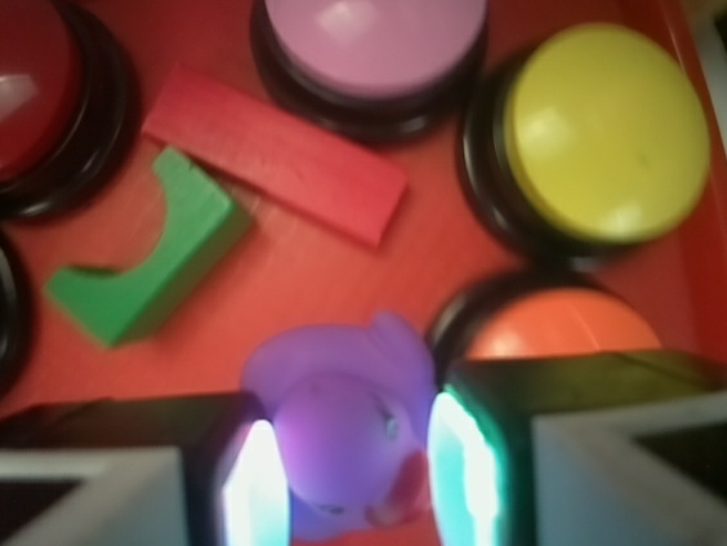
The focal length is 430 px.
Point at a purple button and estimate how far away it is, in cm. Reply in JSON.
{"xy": [374, 25], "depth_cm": 12.8}
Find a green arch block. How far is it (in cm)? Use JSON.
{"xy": [120, 306], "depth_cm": 13.0}
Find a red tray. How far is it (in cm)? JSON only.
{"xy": [174, 9], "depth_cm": 15.8}
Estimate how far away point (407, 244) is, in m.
0.162
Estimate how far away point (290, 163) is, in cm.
14.3
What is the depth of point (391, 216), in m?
0.146
